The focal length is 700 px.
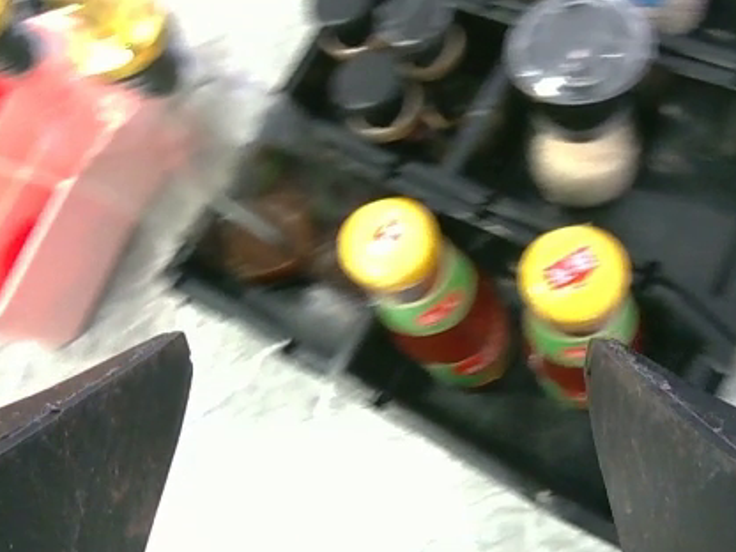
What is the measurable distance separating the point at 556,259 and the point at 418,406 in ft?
0.705

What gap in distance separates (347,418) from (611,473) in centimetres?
32.5

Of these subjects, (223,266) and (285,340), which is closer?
(285,340)

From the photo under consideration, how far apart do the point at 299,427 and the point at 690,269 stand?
0.261 metres

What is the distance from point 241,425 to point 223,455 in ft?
0.074

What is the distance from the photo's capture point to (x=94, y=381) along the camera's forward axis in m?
0.115

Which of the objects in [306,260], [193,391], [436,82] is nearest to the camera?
[436,82]

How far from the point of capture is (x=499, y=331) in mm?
352

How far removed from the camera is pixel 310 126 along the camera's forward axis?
429mm

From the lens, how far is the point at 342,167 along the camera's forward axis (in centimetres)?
41.1

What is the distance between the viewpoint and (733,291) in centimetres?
35.0

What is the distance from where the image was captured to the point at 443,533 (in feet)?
1.320

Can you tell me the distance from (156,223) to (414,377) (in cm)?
24.8

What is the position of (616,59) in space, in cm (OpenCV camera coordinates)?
(11.4, -9.9, 31.0)

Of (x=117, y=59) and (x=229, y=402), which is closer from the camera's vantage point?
(x=117, y=59)

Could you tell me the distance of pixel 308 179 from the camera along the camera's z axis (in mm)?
431

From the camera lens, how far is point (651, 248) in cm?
41.0

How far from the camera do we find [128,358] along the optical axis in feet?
0.423

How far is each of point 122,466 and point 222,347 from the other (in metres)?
0.377

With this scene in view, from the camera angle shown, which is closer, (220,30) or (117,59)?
(117,59)

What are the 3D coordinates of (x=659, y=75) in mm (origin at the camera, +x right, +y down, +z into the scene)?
(159, -110, 369)

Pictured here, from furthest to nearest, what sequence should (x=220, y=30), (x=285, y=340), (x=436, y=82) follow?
(x=220, y=30)
(x=436, y=82)
(x=285, y=340)

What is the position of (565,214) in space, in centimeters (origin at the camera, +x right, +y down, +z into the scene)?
(12.5, -3.8, 43.2)
